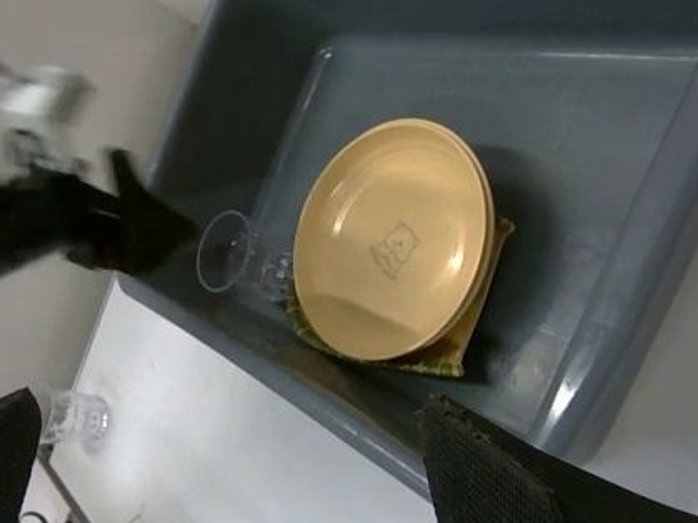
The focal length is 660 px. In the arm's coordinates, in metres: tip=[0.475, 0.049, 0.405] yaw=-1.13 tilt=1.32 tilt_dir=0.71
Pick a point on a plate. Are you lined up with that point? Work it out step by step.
Plate: at (397, 222)
Spot straight below the gripper: (692, 492)
Error right in the image ≈ -0.166 m
Error up in the image ≈ 0.229 m
Image right, in the arm's axes = (cos(yaw), sin(yaw)) = (cos(-1.13), sin(-1.13)) = (0.427, -0.904)
Image up, in the arm's axes = (-sin(yaw), cos(yaw)) = (0.904, 0.427)
Move = error right × image right + error up × image up = -0.166 × (0.427, -0.904) + 0.229 × (0.904, 0.427) = (0.136, 0.248) m
Target = tip + move = (0.475, 0.049) + (0.136, 0.248) = (0.611, 0.297) m
Distance to move = √(0.136² + 0.248²) = 0.283 m
Lined up (within 0.02 m)? 0.283 ≥ 0.02, so no
